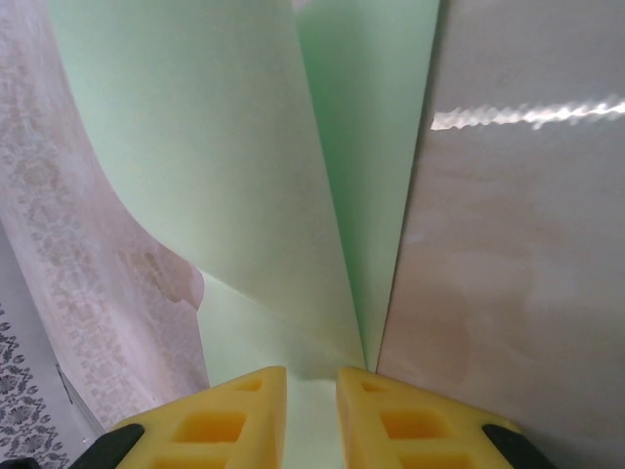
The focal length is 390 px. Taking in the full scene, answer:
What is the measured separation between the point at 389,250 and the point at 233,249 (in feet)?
0.161

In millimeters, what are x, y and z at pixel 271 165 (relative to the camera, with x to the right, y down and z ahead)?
(-9, -16, 85)

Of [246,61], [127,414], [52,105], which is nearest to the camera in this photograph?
[246,61]

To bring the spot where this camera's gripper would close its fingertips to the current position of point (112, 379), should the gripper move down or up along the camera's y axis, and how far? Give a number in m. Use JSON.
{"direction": "down", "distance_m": 0.077}

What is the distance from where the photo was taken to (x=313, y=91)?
72mm

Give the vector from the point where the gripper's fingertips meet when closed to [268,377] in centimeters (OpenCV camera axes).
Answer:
(-1.0, -0.6, -1.2)

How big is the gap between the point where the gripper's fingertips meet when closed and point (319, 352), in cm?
0.8

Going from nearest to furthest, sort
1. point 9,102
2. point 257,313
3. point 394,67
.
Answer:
point 394,67
point 257,313
point 9,102

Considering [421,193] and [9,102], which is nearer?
[421,193]

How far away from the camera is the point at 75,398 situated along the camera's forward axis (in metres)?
0.544

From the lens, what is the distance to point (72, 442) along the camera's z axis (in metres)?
0.628

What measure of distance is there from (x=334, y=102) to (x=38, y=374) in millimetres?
705

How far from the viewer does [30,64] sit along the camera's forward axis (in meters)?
0.187

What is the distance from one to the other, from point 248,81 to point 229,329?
0.251 feet

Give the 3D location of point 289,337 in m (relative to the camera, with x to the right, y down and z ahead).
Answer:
(-0.006, 0.026, 0.100)

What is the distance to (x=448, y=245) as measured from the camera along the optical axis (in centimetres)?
6.3

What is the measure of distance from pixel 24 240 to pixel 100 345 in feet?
0.633

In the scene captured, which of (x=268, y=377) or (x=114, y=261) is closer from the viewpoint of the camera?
(x=268, y=377)

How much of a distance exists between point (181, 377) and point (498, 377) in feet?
0.506

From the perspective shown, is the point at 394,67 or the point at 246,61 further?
the point at 246,61

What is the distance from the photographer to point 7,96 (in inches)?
9.61

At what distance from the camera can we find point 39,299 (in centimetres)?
47.6

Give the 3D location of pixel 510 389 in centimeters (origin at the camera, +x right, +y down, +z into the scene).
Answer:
(3.3, 2.5, 6.3)

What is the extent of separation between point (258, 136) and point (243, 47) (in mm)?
18

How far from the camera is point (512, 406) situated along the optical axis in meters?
0.064

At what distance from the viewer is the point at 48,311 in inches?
17.85

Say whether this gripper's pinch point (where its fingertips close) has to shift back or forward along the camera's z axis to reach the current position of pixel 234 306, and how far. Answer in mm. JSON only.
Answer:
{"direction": "forward", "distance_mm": 23}
